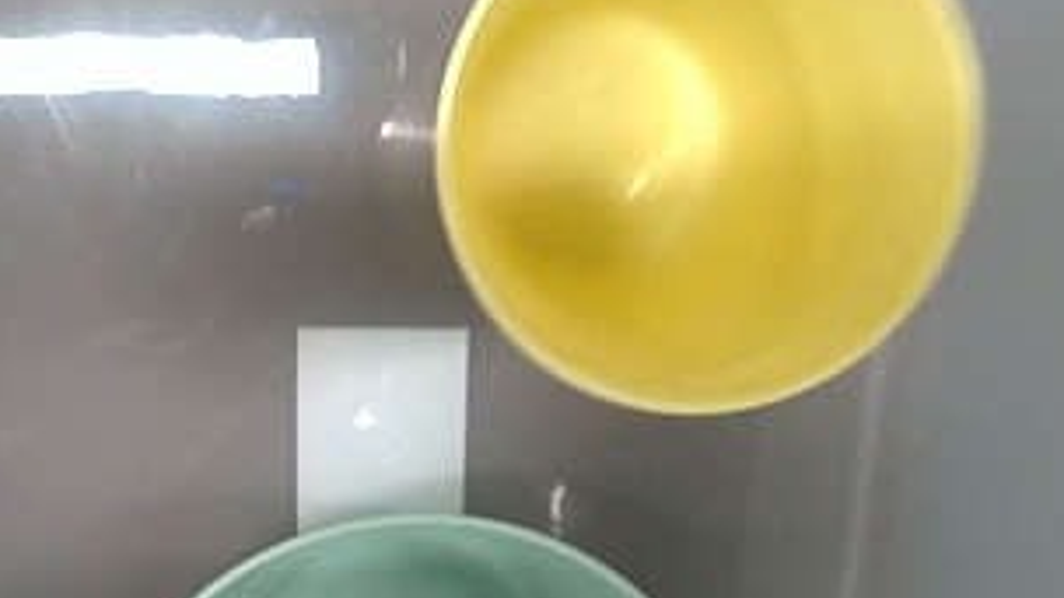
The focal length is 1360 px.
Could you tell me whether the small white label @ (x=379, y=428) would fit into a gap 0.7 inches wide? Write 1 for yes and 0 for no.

0

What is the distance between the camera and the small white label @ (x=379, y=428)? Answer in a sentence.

The depth of the small white label @ (x=379, y=428) is 28.6 centimetres.

